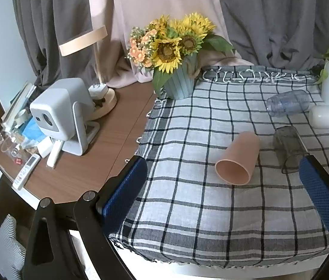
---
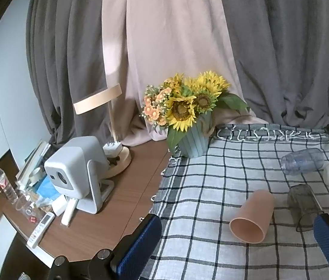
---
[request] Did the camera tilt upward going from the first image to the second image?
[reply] yes
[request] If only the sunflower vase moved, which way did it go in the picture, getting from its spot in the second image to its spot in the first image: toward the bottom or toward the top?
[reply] toward the top
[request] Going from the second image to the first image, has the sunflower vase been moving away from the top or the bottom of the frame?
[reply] the bottom
